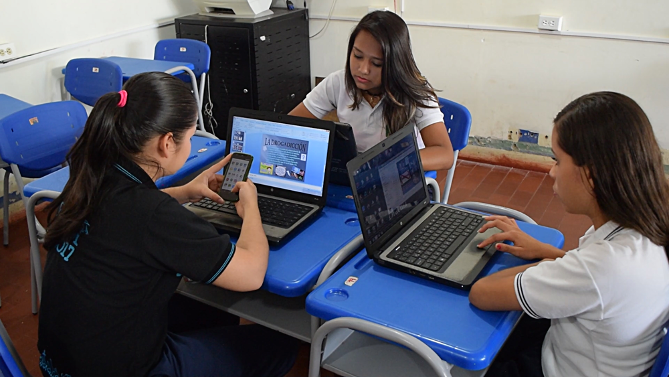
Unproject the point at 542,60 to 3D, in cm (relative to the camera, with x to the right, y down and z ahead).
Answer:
(122, -75, 332)

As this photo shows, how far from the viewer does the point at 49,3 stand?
3168mm

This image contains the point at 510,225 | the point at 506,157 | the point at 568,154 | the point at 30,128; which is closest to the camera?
the point at 568,154

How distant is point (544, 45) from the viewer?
10.8ft

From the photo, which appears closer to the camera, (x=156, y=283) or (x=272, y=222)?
(x=156, y=283)

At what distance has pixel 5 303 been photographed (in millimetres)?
2365

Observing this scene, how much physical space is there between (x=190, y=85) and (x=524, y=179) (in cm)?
213

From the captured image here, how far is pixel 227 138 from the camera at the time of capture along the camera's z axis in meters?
1.63

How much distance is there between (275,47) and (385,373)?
9.73 feet

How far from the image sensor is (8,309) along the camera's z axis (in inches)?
91.7

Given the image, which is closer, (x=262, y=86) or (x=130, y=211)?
(x=130, y=211)

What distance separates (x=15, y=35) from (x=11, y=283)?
137 centimetres

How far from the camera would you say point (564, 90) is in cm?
330

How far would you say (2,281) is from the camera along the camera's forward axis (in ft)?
8.25

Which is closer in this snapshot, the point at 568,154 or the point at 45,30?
the point at 568,154

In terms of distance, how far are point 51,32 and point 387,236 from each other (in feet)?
8.99

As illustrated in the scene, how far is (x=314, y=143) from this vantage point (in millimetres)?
1521

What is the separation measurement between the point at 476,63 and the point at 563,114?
2553mm

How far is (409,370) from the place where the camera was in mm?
1278

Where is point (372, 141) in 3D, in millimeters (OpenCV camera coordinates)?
(131, -163, 1967)

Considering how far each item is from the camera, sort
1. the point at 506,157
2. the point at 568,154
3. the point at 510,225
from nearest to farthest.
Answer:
the point at 568,154 → the point at 510,225 → the point at 506,157

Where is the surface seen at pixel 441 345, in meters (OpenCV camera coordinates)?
(0.20, 0.28, 1.03)

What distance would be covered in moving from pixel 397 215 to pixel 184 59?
2599 mm
